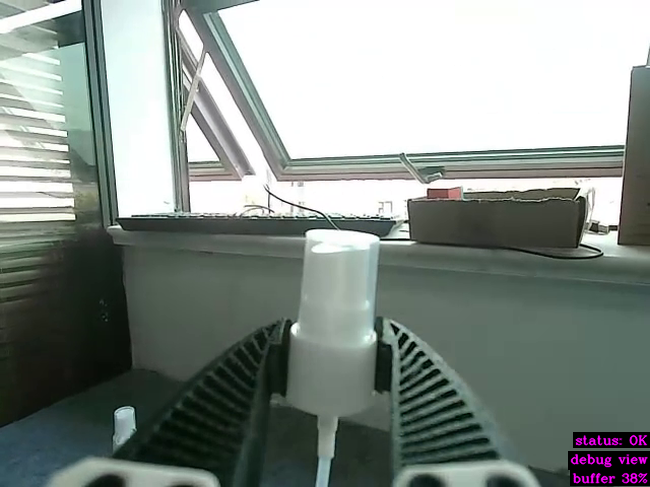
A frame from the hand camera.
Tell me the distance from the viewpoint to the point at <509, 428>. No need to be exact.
About 547 millimetres from the camera.
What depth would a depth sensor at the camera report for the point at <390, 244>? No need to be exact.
The camera is 539 millimetres from the point at <390, 244>.
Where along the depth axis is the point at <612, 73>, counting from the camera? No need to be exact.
Somewhere near 761 millimetres.
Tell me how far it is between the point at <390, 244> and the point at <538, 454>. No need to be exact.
Approximately 299 millimetres.
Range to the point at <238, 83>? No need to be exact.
Its depth is about 1043 millimetres.
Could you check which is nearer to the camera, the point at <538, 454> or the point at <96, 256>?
Looks like the point at <538, 454>.
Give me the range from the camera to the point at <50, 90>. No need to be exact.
Roughly 715 millimetres.
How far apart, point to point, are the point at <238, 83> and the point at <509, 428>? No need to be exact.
Straight line: 879 millimetres.
